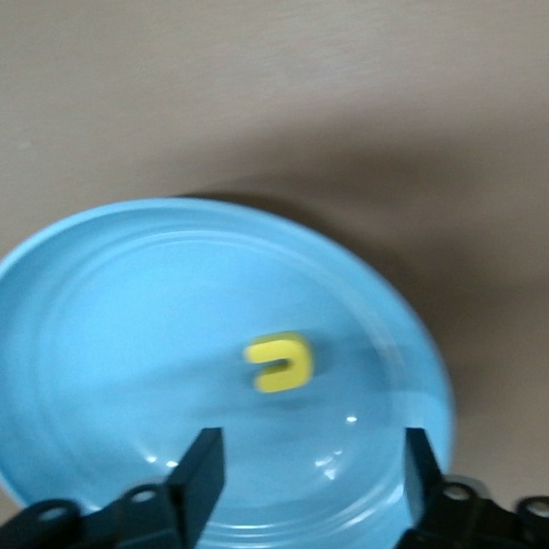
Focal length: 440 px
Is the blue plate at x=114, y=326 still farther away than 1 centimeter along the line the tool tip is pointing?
Yes.
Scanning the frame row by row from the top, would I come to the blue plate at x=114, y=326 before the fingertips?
Yes.
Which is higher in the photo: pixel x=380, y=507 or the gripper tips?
The gripper tips.
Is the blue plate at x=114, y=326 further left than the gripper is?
Yes.
